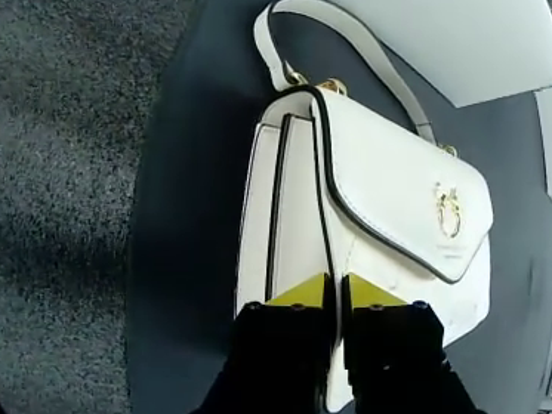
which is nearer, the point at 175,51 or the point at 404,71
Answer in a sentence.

Checking the point at 175,51 against the point at 404,71, the one with less depth is the point at 175,51.

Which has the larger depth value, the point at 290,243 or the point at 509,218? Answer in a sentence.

Of the point at 290,243 and the point at 509,218, the camera is farther from the point at 509,218.

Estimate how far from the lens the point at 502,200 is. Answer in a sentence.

The distance from the camera to the point at 502,200 is 388 millimetres.

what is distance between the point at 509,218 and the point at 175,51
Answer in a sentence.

The real-world distance between the point at 509,218 and the point at 175,51 is approximately 516 millimetres.

